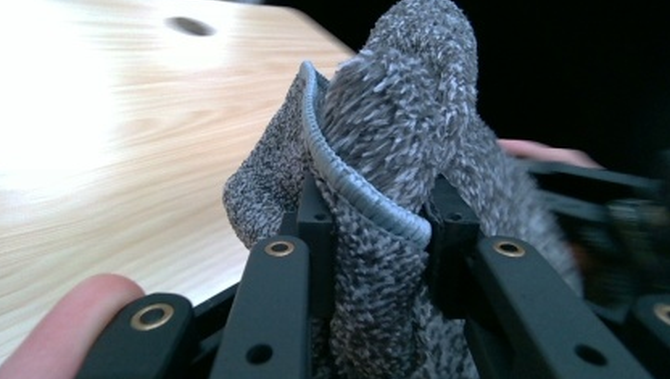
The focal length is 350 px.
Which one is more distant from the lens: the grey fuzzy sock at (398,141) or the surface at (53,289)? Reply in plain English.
The surface at (53,289) is further.
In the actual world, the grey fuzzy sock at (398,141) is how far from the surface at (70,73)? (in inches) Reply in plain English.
Close to 12.4 in.
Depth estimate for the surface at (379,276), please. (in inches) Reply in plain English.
It's about 3.3 in away.
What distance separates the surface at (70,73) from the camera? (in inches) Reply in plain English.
Estimated at 11.2 in.
